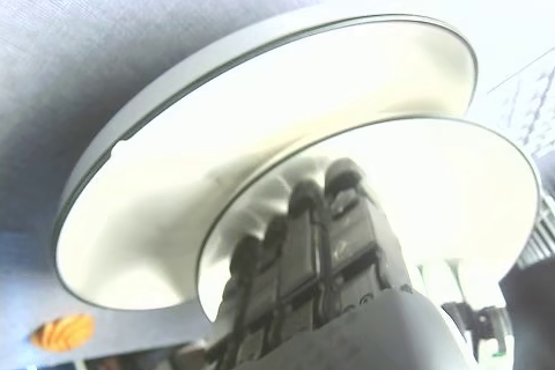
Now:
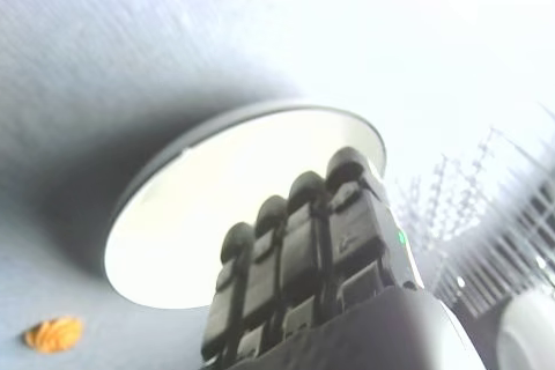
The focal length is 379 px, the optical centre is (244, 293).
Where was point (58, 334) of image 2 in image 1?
[65, 333]
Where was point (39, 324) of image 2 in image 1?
[42, 326]
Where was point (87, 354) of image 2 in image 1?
[112, 336]
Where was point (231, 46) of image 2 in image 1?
out of view
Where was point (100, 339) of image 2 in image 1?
[121, 322]
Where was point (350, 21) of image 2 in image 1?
out of view
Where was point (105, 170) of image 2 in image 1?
[38, 164]
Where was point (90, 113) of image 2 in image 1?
out of view
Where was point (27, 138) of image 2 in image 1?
out of view
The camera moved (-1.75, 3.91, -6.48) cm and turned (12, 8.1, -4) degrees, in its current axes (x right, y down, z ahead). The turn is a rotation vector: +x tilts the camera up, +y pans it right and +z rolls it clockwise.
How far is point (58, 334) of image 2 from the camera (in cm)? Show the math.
In image 1: (65, 333)
Lens distortion: small
Corrected for the turn = (65, 333) rotated by (-12, -8.1, 4) degrees = (-22, 407)
Shift in x = -22 − 58 = -80 px
Pixels from centre = -22 − 244 = -266 px
Depth = (focal length × move right − pixels from centre × move ahead) ÷ shift = (379 × (-1.75) − (-266) × (-6.48)) ÷ (-80) = (-663.25 − 1723.68) ÷ (-80) = -2386.93 ÷ (-80) = 29.8 cm
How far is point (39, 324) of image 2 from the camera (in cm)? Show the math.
In image 1: (42, 326)
Lens distortion: small
Corrected for the turn = (42, 326) rotated by (-12, -8.1, 4) degrees = (-48, 398)
Shift in x = -48 − 39 = -87 px
Pixels from centre = -48 − 244 = -292 px
Depth = (focal length × move right − pixels from centre × move ahead) ÷ shift = (379 × (-1.75) − (-292) × (-6.48)) ÷ (-87) = (-663.25 − 1892.16) ÷ (-87) = -2555.41 ÷ (-87) = 29.4 cm
